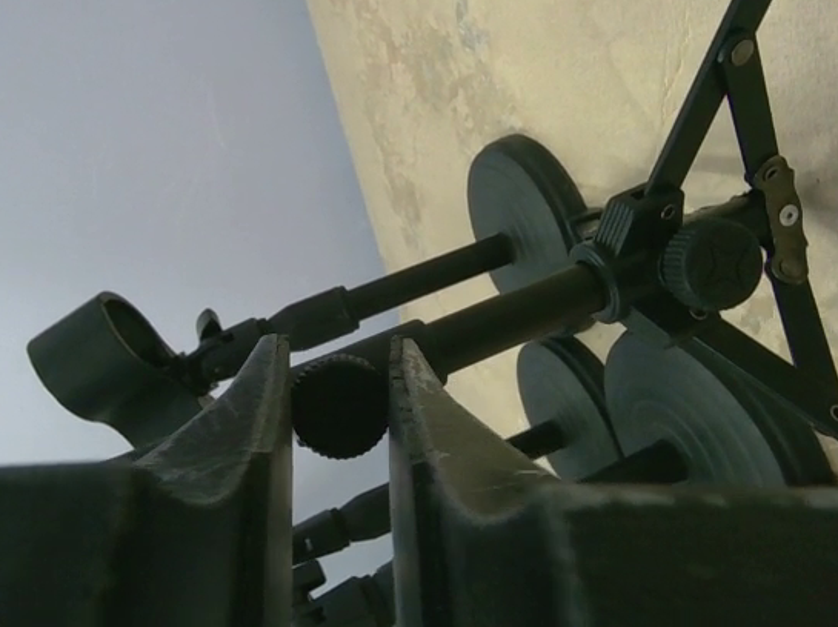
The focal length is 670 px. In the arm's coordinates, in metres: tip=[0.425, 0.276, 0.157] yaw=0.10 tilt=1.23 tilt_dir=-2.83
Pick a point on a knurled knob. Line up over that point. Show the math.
Knurled knob: at (340, 406)
Where the gripper would land: (667, 279)
Gap right in the image ≈ 0.013 m (as if seen from straight overhead; perspective puts the point's pixel left of the landing spot)
Gap up in the image ≈ 0.026 m (as if seen from straight overhead; perspective puts the point's pixel below the landing spot)
Image right, in the arm's axes = (cos(yaw), sin(yaw)) = (cos(0.10), sin(0.10)) = (0.995, 0.100)
Image up, in the arm's axes = (-sin(yaw), cos(yaw)) = (-0.100, 0.995)
Move = gap right × image right + gap up × image up = 0.013 × (0.995, 0.100) + 0.026 × (-0.100, 0.995) = (0.010, 0.027) m
Goal = tip + move = (0.425, 0.276) + (0.010, 0.027) = (0.435, 0.303) m
Length of the move = √(0.010² + 0.027²) = 0.029 m
Lined up before moving (within 0.02 m)? 0.029 ≥ 0.02, so no
